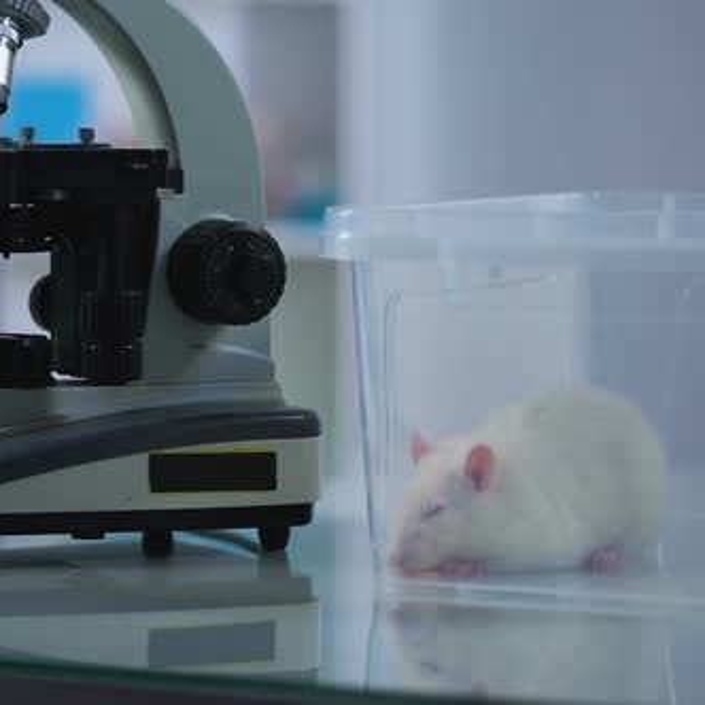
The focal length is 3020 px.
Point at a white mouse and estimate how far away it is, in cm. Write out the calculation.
Pixel: (534, 491)
Edge pixels: (393, 529), (663, 455)
Apparent span = √((663 − 393)² + (529 − 455)²) = 280 px
Actual span ≈ 11.1 cm
Depth = focal length × actual span ÷ apparent span = 3020 × 11.1 ÷ 280 = 119.7 cm
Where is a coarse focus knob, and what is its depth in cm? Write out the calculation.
Pixel: (226, 272)
Edge pixels: (170, 266), (285, 281)
Apparent span = √((285 − 170)² + (281 − 266)²) = 116 px
Actual span ≈ 4.9 cm
Depth = focal length × actual span ÷ apparent span = 3020 × 4.9 ÷ 116 = 127.6 cm
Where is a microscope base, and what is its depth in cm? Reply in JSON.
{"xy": [83, 478], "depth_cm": 125.6}
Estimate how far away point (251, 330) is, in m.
1.322
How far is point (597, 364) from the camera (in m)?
1.175
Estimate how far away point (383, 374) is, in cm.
122.2
